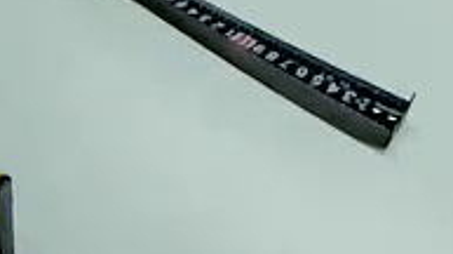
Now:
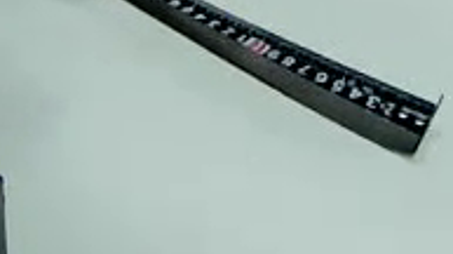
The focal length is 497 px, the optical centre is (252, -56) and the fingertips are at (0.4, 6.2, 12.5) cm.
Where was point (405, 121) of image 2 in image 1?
[378, 117]
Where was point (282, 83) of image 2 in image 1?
[267, 77]
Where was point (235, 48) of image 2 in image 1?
[225, 42]
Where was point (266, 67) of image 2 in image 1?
[252, 61]
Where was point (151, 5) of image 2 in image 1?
[148, 0]
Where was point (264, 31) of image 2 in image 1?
[250, 26]
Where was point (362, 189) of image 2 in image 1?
[336, 180]
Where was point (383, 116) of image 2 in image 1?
[358, 111]
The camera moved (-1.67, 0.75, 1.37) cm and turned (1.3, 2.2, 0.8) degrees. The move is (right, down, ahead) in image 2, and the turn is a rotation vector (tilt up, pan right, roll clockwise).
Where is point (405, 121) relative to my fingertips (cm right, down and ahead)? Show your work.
In image 1: (378, 117)
Lens distortion: noticeable, but triangulation still works here
Without the rotation = (378, 117) rotated by (-1.3, -2.2, -0.8) degrees = (361, 126)
Disparity in x = 361 - 405 = -44 px
Pixels from centre = 361 - 252 = 109 px
Depth = (focal length * move right - pixels from centre * move ahead) / disparity = (497 * (-1.67) - 109 * 1.37) / (-44) = (-829.99 - 149.33) / (-44) = -979.32 / (-44) = 22.3 cm
Right of the camera: about 7.4 cm
Down from the camera: about 8.6 cm
Offset = (right, down, depth) - fingertips = (7.4, 8.6, 22.3) - (0.4, 6.2, 12.5) = (7.0, 2.4, 9.8) cm
Would the fingertips close on that exact spot? no
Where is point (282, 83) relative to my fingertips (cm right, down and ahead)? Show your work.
In image 1: (267, 77)
Lens distortion: small
Without the rotation = (267, 77) rotated by (-1.3, -2.2, -0.8) degrees = (250, 89)
Disparity in x = 250 - 282 = -32 px
Pixels from centre = 250 - 252 = -2 px
Depth = (focal length * move right - pixels from centre * move ahead) / disparity = (497 * (-1.67) - (-2) * 1.37) / (-32) = (-829.99 - (-2.74)) / (-32) = -827.25 / (-32) = 25.9 cm
Right of the camera: about 1.6 cm
Down from the camera: about 7.4 cm
Offset = (right, down, depth) - fingertips = (1.6, 7.4, 25.9) - (0.4, 6.2, 12.5) = (1.2, 1.2, 13.4) cm
Would the fingertips close on that exact spot? no
